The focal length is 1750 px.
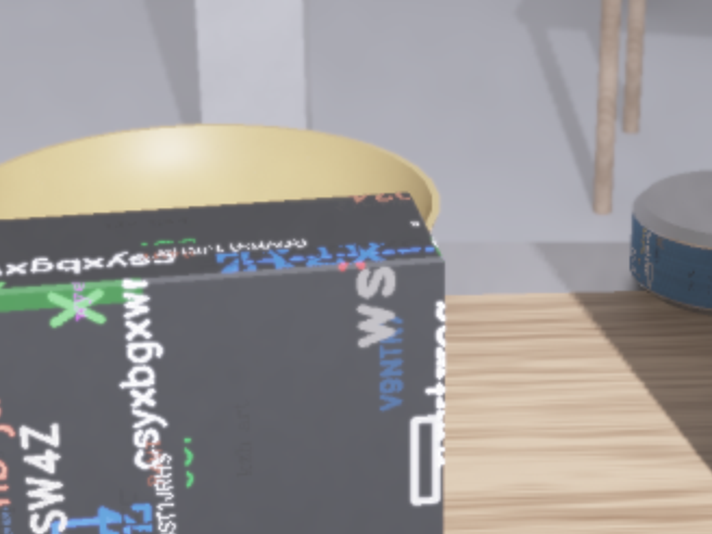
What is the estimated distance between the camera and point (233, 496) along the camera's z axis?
0.33 m

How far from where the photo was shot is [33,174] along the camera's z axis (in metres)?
0.74

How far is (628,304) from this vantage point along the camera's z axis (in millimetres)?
708

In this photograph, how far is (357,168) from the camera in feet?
2.46

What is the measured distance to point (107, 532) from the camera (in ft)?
1.09

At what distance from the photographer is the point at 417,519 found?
340 mm
